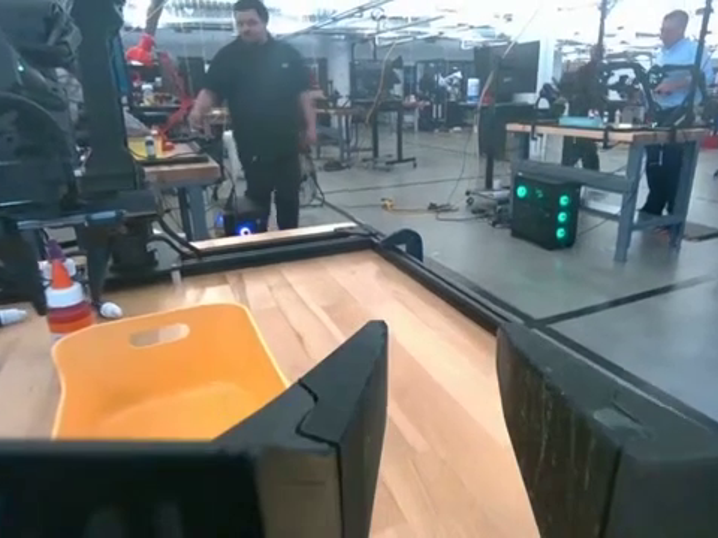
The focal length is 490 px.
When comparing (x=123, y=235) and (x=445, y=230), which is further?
(x=445, y=230)

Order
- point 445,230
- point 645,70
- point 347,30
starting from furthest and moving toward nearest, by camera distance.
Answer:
point 347,30
point 445,230
point 645,70

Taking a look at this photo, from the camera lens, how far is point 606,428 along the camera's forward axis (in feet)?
0.193

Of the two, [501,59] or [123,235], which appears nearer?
[123,235]

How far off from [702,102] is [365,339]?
424.7 centimetres

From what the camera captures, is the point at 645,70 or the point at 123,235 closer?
the point at 123,235

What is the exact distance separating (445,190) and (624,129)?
7.064 feet

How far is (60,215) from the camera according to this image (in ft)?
1.448

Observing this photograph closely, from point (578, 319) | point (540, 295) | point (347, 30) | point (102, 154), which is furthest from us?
point (347, 30)

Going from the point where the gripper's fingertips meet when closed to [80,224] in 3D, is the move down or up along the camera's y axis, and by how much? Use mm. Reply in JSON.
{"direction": "up", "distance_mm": 58}

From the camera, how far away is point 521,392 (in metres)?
0.086

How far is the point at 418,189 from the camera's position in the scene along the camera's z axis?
4764 mm

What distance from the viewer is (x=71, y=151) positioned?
1.406 ft

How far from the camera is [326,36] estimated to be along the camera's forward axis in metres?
4.691

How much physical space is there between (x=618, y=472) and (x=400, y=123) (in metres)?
5.171

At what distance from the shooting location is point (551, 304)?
104.24 inches

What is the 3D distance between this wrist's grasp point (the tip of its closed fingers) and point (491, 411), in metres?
0.311

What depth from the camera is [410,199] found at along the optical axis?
453.9cm

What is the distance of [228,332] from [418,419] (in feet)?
0.563

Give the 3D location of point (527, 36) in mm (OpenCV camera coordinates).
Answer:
(1530, -2108, 4245)

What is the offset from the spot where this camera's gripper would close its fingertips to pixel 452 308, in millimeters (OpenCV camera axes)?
(97, 30, 476)

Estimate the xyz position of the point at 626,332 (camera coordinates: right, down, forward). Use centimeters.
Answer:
(134.7, 32.1, 232.2)

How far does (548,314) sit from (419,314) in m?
2.181

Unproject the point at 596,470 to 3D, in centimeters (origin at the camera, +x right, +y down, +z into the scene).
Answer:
(3.1, 2.6, 6.0)

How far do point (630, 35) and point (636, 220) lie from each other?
1.521m

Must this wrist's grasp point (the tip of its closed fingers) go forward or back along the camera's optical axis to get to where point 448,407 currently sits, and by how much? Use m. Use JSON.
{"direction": "forward", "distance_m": 0.289}

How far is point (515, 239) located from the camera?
375.4 centimetres
